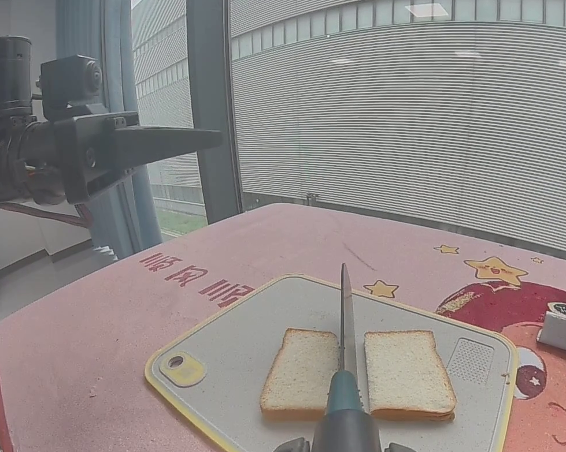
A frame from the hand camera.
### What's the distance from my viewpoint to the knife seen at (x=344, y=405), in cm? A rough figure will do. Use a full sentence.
Along the camera's viewing axis, the knife seen at (x=344, y=405) is 8 cm out.

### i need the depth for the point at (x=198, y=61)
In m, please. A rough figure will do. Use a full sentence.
The distance between the lens and the point at (x=198, y=61) is 1.22 m.

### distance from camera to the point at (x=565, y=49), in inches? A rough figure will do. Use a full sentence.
The point at (x=565, y=49) sits 20 in from the camera.

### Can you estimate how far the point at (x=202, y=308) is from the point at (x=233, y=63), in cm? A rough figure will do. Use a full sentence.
The vector from the point at (x=233, y=63) to the point at (x=202, y=308) has a length of 130 cm.

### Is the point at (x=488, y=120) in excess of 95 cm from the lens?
No

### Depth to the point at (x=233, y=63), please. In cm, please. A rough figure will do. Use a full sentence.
From the lens, the point at (x=233, y=63) is about 131 cm away.

